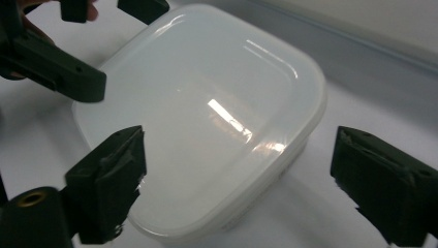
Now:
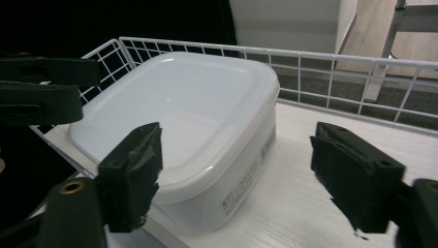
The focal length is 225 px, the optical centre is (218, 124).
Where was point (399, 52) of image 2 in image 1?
out of view
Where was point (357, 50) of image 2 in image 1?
out of view
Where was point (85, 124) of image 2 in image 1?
moved
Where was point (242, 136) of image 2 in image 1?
moved
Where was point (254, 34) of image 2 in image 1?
out of view
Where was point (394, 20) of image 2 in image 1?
out of view
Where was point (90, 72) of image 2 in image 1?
moved
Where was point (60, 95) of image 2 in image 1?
moved
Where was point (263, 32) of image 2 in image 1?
out of view
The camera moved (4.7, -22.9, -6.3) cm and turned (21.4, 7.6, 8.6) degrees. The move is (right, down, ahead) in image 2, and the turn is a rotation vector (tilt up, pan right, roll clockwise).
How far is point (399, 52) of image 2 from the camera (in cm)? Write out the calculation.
In image 1: out of view, so can't triangulate
Depth by eye ≈ 139.9 cm
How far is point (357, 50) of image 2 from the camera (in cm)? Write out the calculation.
In image 1: out of view, so can't triangulate
Depth by eye ≈ 154.3 cm
